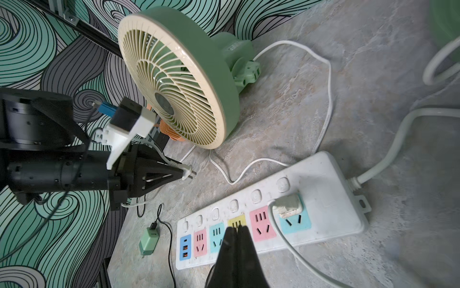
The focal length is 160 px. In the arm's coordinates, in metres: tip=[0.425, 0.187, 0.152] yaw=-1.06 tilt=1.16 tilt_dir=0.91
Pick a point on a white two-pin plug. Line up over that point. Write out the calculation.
White two-pin plug: at (187, 172)
Spot straight below the gripper: (305, 240)
Gap right in the picture ≈ -0.202 m
Gap up in the picture ≈ 0.111 m
Picture right, in the arm's axes = (cos(yaw), sin(yaw)) = (cos(-1.06), sin(-1.06)) = (0.489, -0.872)
Picture up, in the arm's axes = (-sin(yaw), cos(yaw)) = (0.872, 0.489)
Move = gap right × picture right + gap up × picture up = -0.202 × (0.489, -0.872) + 0.111 × (0.872, 0.489) = (-0.002, 0.230) m
Target = tip + move = (0.425, 0.187) + (-0.002, 0.230) = (0.423, 0.417) m
Length of the move = √((-0.002)² + 0.230²) = 0.230 m
Lined up to begin with (within 0.02 m)? 0.230 ≥ 0.02, so no
